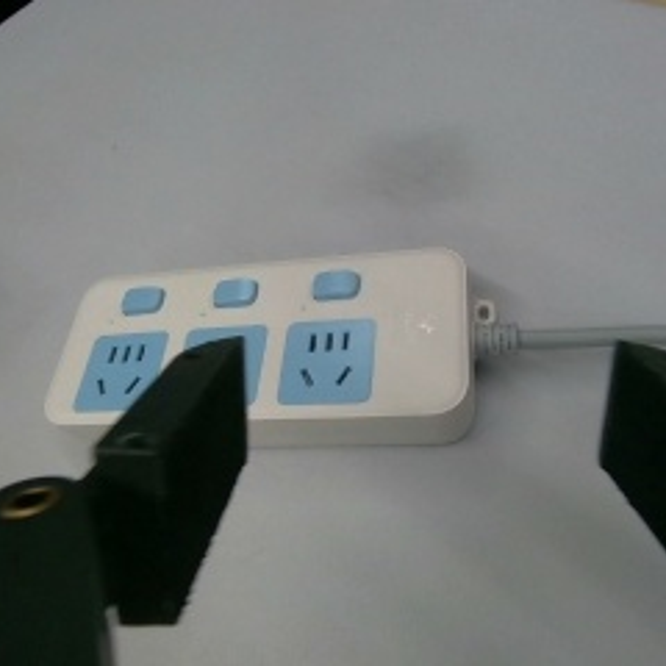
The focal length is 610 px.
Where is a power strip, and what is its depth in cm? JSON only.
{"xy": [351, 323], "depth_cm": 22.3}
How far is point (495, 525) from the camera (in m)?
0.203
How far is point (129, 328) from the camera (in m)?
0.247
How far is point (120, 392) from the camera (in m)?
0.231
